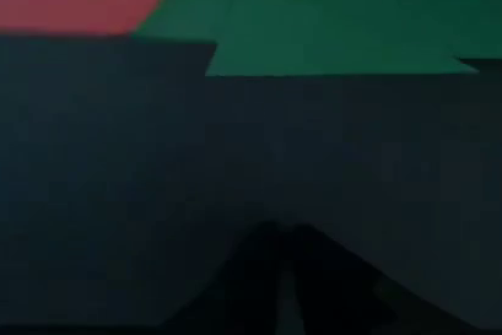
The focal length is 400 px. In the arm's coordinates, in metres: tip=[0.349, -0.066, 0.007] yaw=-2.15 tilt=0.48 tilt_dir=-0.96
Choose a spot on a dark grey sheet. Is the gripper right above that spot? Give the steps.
Dark grey sheet: at (97, 167)
Going straight down, the gripper lands at: (278, 238)
Offset right in the picture ≈ -0.051 m
Offset up in the picture ≈ 0.021 m
Picture right, in the arm's axes = (cos(yaw), sin(yaw)) = (cos(-2.15), sin(-2.15)) = (-0.547, -0.837)
Picture up, in the arm's axes = (-sin(yaw), cos(yaw)) = (0.837, -0.547)
Move = offset right × picture right + offset up × picture up = -0.051 × (-0.547, -0.837) + 0.021 × (0.837, -0.547) = (0.045, 0.031) m
New position = tip + move = (0.349, -0.066) + (0.045, 0.031) = (0.394, -0.035) m
Distance to move = √(0.045² + 0.031²) = 0.055 m
Lined up (within 0.02 m)? 0.055 ≥ 0.02, so no
